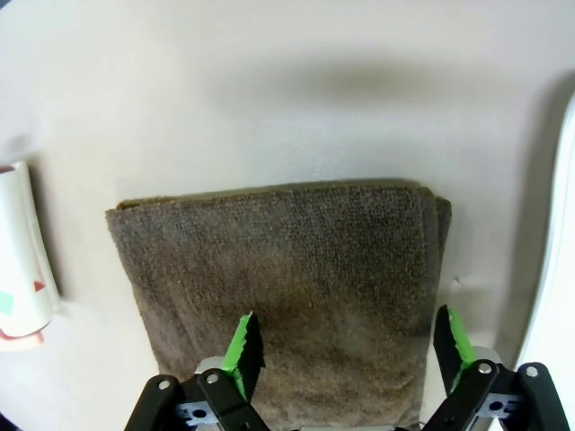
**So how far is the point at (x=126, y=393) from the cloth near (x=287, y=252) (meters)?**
0.189 m.

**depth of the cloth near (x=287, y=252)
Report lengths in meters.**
0.139 m.

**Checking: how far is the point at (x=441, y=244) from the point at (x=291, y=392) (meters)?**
0.109 m.

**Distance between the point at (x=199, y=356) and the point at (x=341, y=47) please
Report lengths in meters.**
0.170 m.

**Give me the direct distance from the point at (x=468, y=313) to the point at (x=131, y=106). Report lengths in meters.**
0.195 m.

